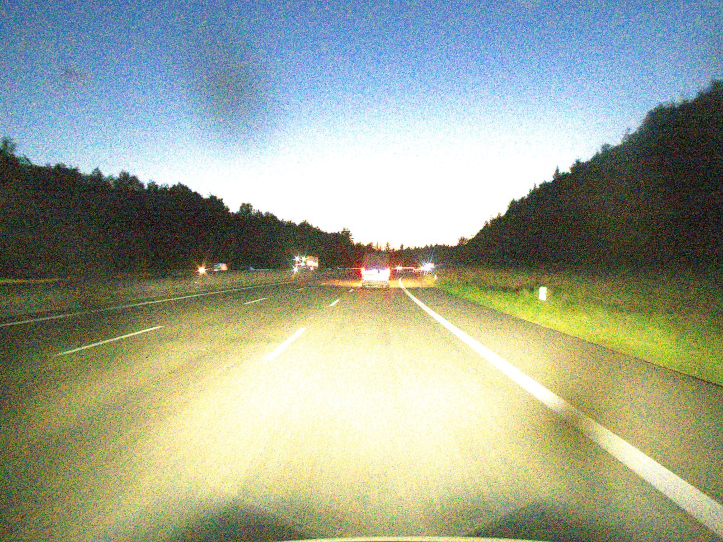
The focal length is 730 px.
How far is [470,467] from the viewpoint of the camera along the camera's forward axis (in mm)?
5698

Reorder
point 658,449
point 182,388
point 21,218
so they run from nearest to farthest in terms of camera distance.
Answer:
point 658,449 < point 182,388 < point 21,218

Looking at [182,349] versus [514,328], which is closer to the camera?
[182,349]

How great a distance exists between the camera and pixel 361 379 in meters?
10.1

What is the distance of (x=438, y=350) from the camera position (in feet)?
45.6

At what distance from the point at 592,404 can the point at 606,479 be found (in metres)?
3.05

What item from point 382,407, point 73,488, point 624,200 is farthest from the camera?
point 624,200

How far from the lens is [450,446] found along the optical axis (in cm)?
639

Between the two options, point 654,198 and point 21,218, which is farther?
point 21,218

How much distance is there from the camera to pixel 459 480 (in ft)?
17.5

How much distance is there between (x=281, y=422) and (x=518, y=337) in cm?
1067

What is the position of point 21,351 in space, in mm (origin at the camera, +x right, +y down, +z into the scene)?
(-5901, 1334, 12870)

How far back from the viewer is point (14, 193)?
61692 millimetres

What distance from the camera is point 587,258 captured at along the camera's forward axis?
117 ft

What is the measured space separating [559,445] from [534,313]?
678 inches

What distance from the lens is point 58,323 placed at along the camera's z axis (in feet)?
63.0

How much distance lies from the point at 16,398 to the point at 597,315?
13072mm

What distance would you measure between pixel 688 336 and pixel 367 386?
6043 millimetres

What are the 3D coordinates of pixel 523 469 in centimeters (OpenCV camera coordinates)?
(126, 146, 562)

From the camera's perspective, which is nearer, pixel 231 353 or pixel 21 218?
pixel 231 353

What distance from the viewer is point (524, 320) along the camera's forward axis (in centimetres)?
2227

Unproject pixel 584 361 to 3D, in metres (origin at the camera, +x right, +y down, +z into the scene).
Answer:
(3.85, 1.49, 12.49)

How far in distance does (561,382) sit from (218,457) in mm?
5615
